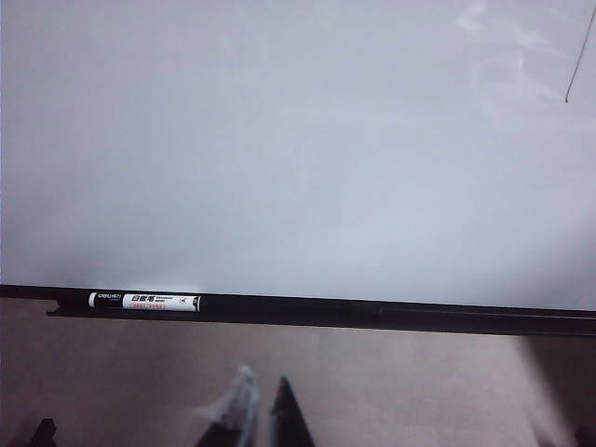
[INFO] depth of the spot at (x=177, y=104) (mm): 349
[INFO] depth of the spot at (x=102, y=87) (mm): 342
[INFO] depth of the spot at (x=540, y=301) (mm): 456
